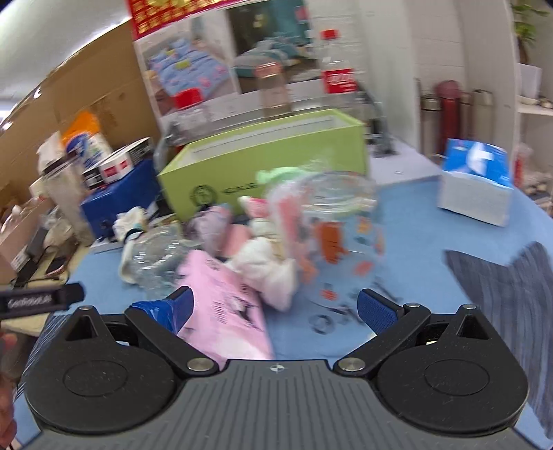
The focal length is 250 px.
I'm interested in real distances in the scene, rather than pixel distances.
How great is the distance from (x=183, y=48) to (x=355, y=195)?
0.53 meters

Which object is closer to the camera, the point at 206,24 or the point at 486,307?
the point at 486,307

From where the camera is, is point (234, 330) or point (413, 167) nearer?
point (234, 330)

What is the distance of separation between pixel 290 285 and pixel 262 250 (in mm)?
38

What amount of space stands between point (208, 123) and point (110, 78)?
0.34 metres

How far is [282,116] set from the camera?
45.5cm

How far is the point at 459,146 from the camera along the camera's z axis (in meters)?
0.29

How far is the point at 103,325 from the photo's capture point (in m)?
0.07

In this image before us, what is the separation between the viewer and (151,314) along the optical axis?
0.09 metres

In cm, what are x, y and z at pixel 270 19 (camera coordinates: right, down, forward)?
(-1.5, -45.5, 43.4)

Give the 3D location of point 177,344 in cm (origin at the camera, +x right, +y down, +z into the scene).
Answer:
(-2.8, 3.3, 6.4)

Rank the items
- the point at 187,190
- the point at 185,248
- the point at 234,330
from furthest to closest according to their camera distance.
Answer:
the point at 187,190 > the point at 185,248 > the point at 234,330

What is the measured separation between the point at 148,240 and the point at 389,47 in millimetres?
513

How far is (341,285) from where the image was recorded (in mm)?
200

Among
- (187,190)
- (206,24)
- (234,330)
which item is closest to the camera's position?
(234,330)

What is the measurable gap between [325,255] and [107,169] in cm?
42.4

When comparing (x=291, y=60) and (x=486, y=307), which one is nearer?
(x=486, y=307)

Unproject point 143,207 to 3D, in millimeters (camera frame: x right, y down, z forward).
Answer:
(-258, -38, 452)

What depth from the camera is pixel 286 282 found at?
0.663ft

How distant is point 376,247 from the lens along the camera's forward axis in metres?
0.19

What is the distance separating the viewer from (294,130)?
43.6 centimetres

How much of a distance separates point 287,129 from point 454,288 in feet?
1.20

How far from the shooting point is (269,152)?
1.006ft
